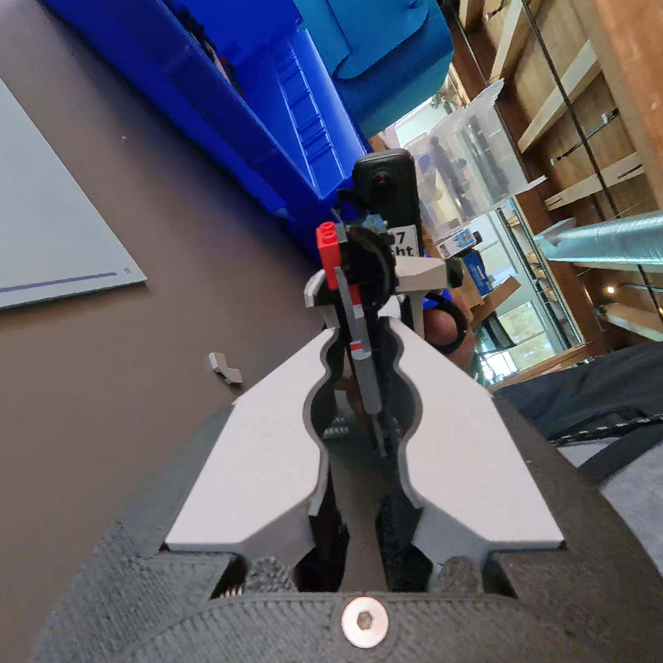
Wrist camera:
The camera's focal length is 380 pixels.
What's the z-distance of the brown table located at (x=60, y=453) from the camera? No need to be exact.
11 cm from the camera.

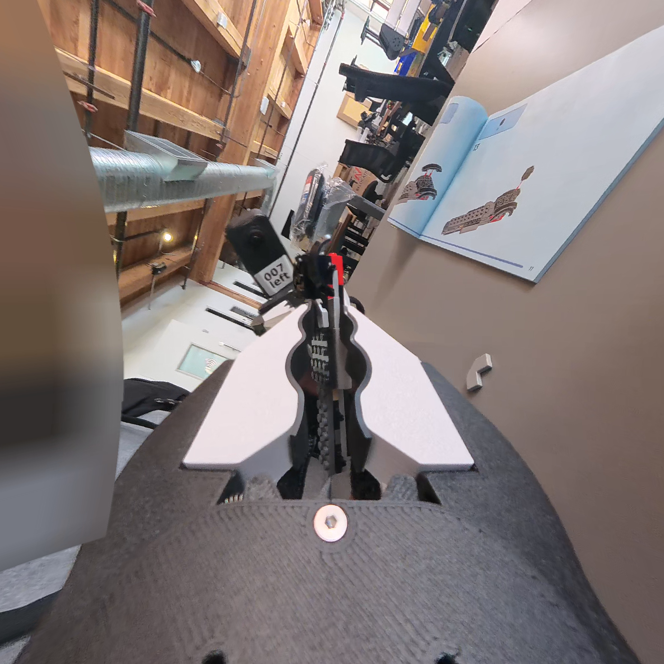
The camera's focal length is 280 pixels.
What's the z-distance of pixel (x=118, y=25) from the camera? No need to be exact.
267 cm from the camera.

